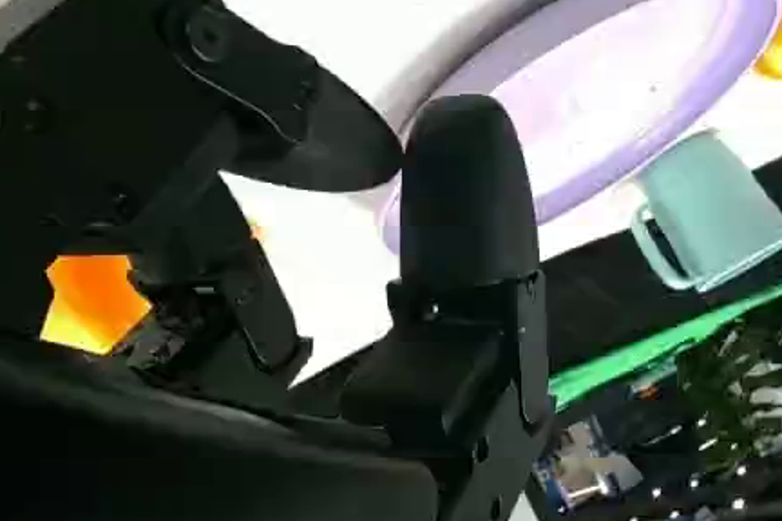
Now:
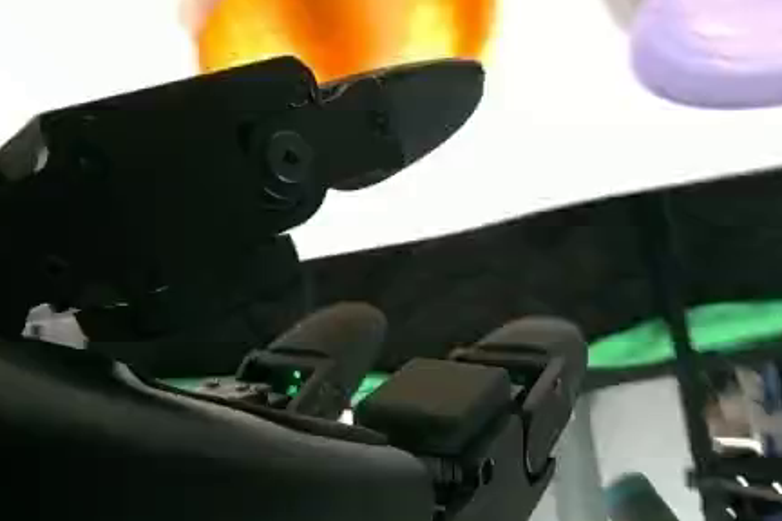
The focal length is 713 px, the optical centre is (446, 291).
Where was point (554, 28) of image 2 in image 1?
[312, 226]
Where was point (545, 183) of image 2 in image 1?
[340, 334]
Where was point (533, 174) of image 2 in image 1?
[327, 331]
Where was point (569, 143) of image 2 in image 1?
[352, 299]
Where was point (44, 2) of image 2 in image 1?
out of view
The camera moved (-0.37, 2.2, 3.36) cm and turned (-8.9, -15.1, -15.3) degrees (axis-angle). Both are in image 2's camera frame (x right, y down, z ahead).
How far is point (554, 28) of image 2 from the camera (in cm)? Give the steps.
Match in image 1: (312, 226)
Lens distortion: small
Corrected for the turn = (312, 226) rotated by (8.9, 15.1, 15.3) degrees = (536, 105)
Shift in y = 105 - 28 = 77 px
Pixels from centre = 105 - 291 = -186 px
Depth = (focal length × move down - pixels from centre × move ahead) / shift = (713 × 2.2 - (-186) × 3.36) / 77 = (1568.6 - (-624.96)) / 77 = 2193.56 / 77 = 28.5 cm
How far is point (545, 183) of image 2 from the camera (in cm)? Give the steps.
Match in image 1: (340, 334)
Lens distortion: small
Corrected for the turn = (340, 334) rotated by (8.9, 15.1, 15.3) degrees = (534, 219)
Shift in y = 219 - 183 = 36 px
Pixels from centre = 219 - 291 = -72 px
Depth = (focal length × move down - pixels from centre × move ahead) / shift = (713 × 2.2 - (-72) × 3.36) / 36 = (1568.6 - (-241.92)) / 36 = 1810.52 / 36 = 50.3 cm
